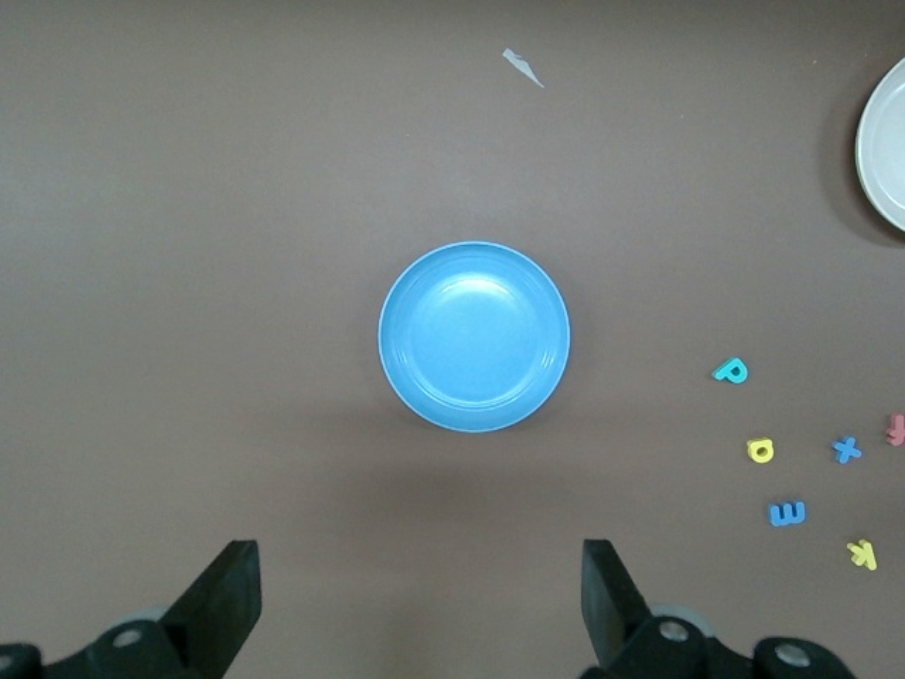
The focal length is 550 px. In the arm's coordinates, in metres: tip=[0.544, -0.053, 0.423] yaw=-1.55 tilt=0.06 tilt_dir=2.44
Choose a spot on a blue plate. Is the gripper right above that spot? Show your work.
Blue plate: at (474, 335)
Where the gripper would land: (463, 350)
Gap right in the image ~ 0.011 m
Gap up in the image ~ 0.016 m
Image right, in the arm's axes = (cos(yaw), sin(yaw)) = (cos(-1.55), sin(-1.55)) = (0.021, -1.000)
Image up, in the arm's axes = (-sin(yaw), cos(yaw)) = (1.000, 0.021)
Move = gap right * image right + gap up * image up = 0.011 * (0.021, -1.000) + 0.016 * (1.000, 0.021) = (0.016, -0.011) m
Goal = tip + move = (0.544, -0.053) + (0.016, -0.011) = (0.560, -0.064) m
Length of the move = sqrt(0.016**2 + (-0.011)**2) = 0.019 m
Lined up (within 0.02 m)? 0.019 < 0.02, so yes
